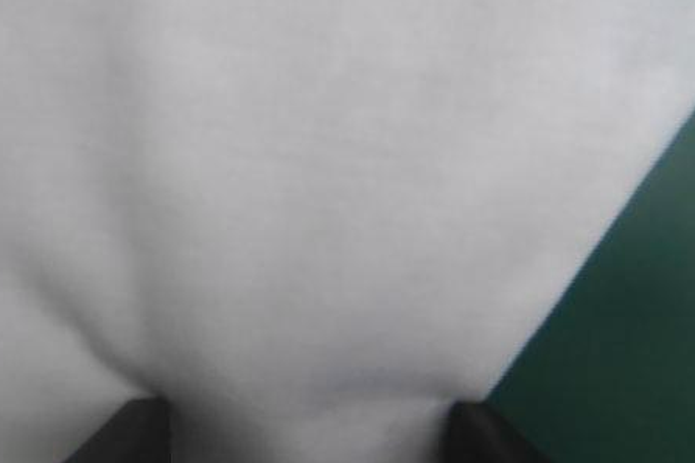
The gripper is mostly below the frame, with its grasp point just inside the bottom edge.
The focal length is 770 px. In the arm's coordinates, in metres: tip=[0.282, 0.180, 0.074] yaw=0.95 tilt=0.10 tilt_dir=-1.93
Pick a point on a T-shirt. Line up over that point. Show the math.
T-shirt: pixel (272, 153)
Spot straight below the gripper: (308, 457)
Offset right in the image ≈ -0.004 m
Offset up in the image ≈ 0.051 m
Image right, in the arm's axes = (cos(yaw), sin(yaw)) = (cos(0.95), sin(0.95)) = (0.582, 0.813)
Image up, in the arm's axes = (-sin(yaw), cos(yaw)) = (-0.813, 0.582)
Move = offset right × image right + offset up × image up = -0.004 × (0.582, 0.813) + 0.051 × (-0.813, 0.582) = (-0.044, 0.026) m
Goal = tip + move = (0.282, 0.180) + (-0.044, 0.026) = (0.238, 0.206) m
Distance to move = √((-0.044)² + 0.026²) = 0.051 m
Lined up before the move (within 0.02 m)? 0.051 ≥ 0.02, so no
